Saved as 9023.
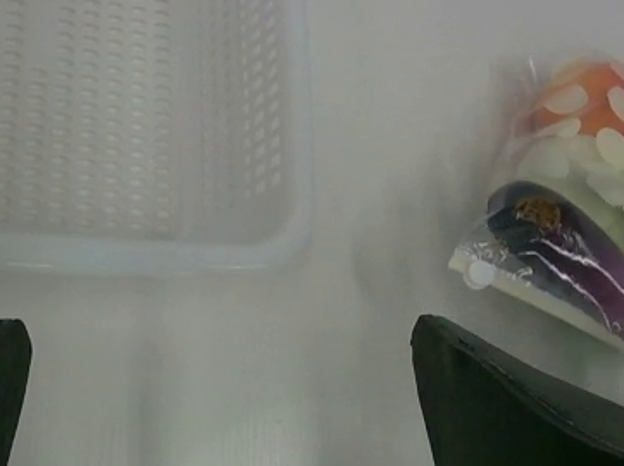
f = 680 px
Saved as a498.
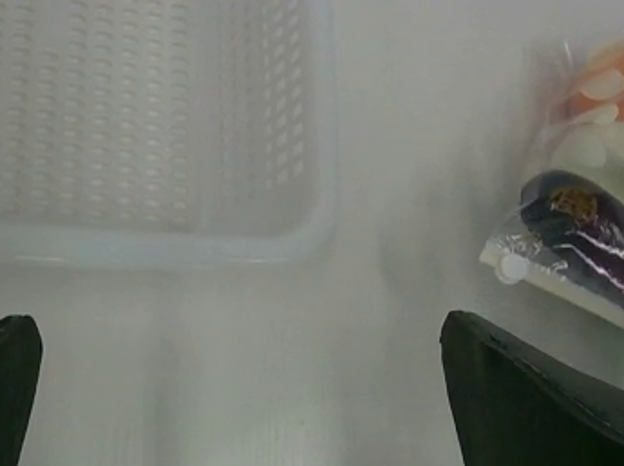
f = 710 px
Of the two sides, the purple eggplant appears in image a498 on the right.
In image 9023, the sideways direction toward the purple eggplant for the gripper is right.
